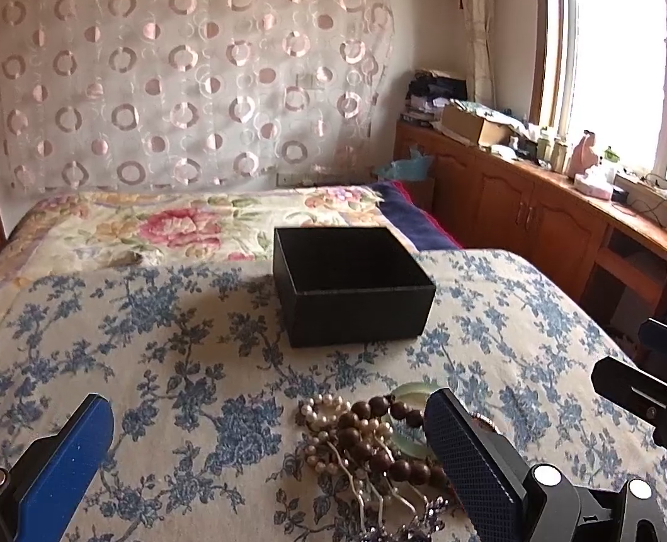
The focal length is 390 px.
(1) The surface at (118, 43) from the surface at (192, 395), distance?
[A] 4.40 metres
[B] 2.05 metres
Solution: B
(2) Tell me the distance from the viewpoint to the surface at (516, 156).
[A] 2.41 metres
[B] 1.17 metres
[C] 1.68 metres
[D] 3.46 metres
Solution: C
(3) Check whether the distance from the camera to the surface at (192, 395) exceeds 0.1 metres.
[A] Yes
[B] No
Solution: A
